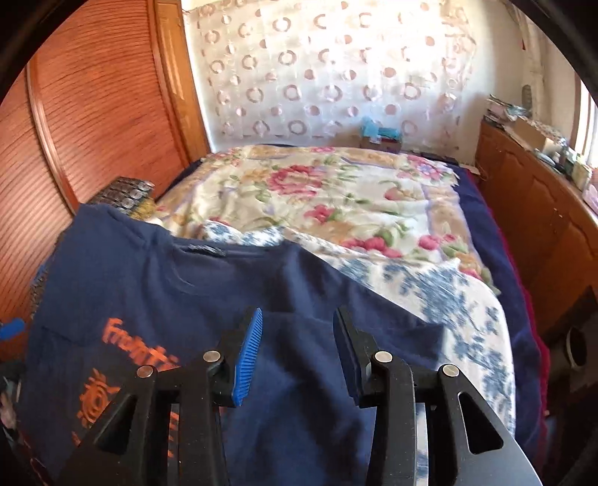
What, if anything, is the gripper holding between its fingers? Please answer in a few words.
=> Nothing; the fingers are open.
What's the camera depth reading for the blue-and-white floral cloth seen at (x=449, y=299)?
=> 16.8 cm
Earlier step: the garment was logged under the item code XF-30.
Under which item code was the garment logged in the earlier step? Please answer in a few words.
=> Item code XF-30.
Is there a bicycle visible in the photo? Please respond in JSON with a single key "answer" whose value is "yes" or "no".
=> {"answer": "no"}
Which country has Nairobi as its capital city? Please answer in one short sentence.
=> Nairobi is the capital city of Kenya.
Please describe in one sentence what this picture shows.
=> A two-fingered gripper is positioned in front of a dark blue T-shirt with orange print, which is spread over a bed with floral fabrics in a room with wooden furniture.
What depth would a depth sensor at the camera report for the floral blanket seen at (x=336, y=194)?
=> 77.5 cm
